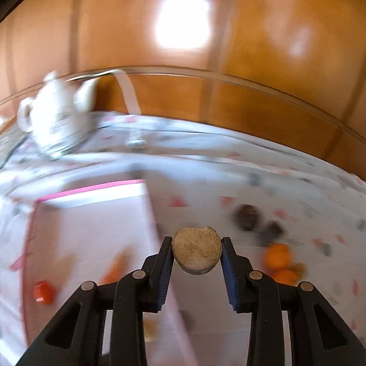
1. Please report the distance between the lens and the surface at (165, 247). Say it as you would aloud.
Four inches.
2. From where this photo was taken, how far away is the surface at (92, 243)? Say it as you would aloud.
Eight inches.
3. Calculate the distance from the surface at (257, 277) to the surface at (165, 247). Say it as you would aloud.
Two inches.
